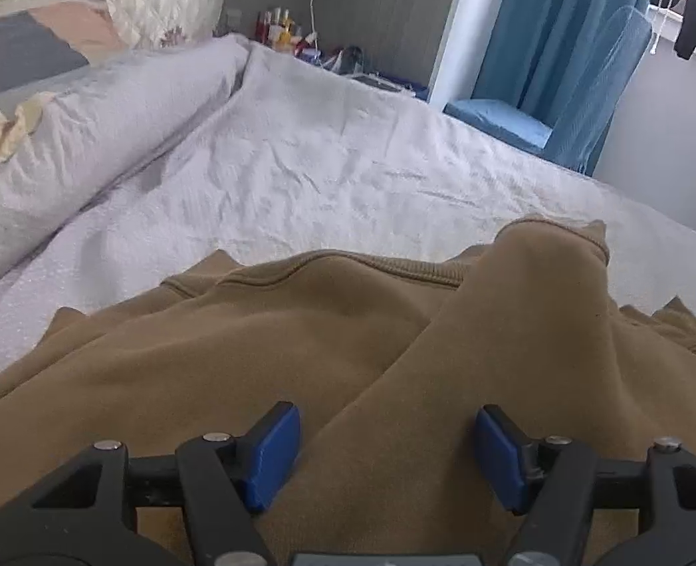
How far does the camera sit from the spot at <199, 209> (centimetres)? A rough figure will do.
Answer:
46 centimetres from the camera.
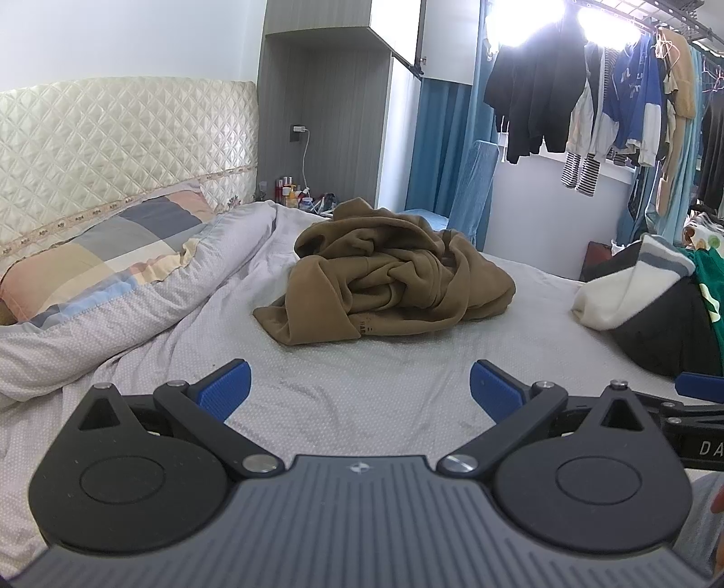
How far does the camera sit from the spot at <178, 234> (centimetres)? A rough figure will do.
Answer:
78 centimetres from the camera.
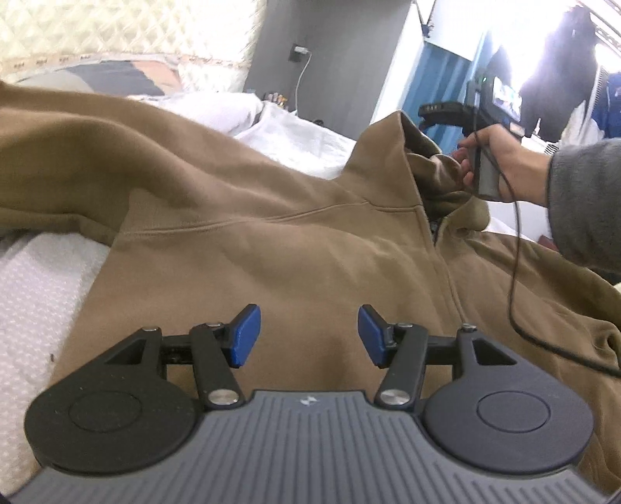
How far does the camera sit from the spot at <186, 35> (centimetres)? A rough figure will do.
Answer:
63 centimetres from the camera.
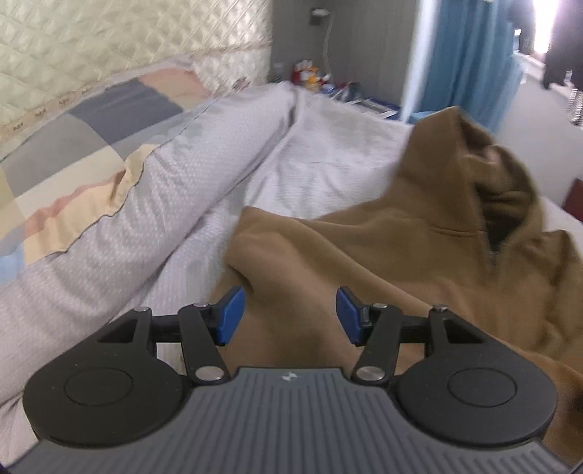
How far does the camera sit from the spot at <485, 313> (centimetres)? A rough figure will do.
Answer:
25 centimetres from the camera.
